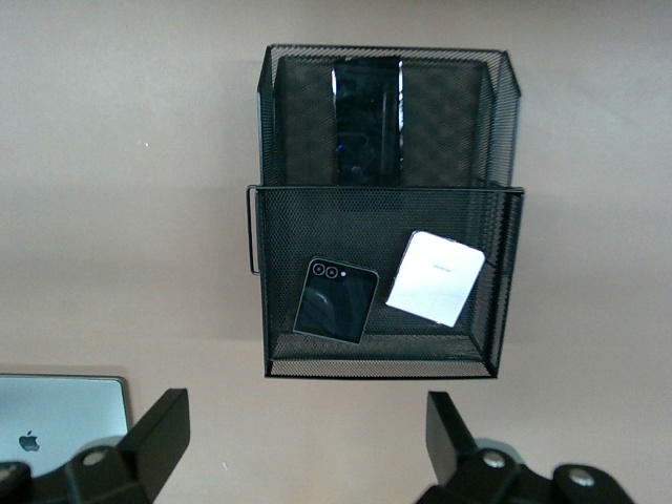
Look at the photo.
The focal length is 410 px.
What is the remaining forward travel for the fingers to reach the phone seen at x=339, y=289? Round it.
24 centimeters.
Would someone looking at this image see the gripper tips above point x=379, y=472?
Yes.
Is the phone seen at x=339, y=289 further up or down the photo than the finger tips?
Up.
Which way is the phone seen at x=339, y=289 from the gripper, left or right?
Right.
